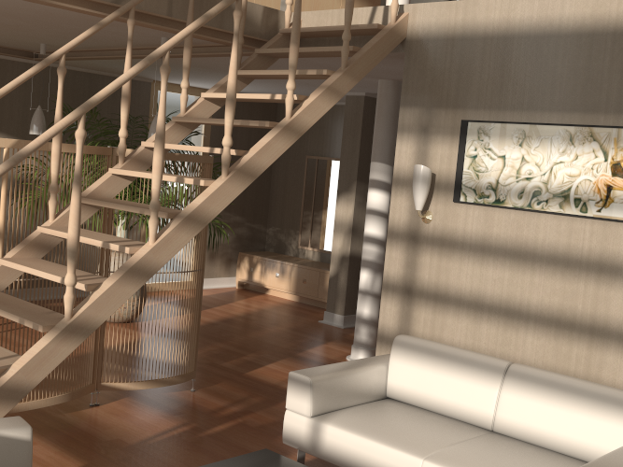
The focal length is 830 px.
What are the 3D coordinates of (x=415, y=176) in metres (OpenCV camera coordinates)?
(0.62, -0.34, 4.94)

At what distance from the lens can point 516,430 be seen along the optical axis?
4085mm

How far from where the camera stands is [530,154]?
4.57 metres

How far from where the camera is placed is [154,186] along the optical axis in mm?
3947

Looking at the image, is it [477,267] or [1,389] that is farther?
[477,267]

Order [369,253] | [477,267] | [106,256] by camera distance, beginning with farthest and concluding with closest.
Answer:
[369,253] → [106,256] → [477,267]

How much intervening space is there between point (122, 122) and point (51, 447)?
1.86m

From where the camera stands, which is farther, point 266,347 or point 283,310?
point 283,310

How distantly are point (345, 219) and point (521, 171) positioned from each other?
157 inches

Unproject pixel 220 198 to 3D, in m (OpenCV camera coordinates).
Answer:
(-0.46, -0.18, 4.23)

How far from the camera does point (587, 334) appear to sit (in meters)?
4.36

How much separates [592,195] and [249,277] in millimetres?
6353

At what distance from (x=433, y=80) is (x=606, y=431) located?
7.55 ft

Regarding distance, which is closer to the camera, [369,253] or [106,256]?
[106,256]

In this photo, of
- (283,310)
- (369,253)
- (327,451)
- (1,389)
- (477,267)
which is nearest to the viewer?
(1,389)

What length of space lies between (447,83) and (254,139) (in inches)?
226

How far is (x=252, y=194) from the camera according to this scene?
34.7 feet

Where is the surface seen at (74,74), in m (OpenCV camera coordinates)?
(-2.44, -1.64, 8.56)

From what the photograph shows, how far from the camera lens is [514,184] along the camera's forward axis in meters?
4.64

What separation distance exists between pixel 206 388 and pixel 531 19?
3.31 meters

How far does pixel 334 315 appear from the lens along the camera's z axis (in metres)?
8.58

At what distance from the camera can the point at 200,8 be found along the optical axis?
5306 millimetres

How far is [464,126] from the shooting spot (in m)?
4.85
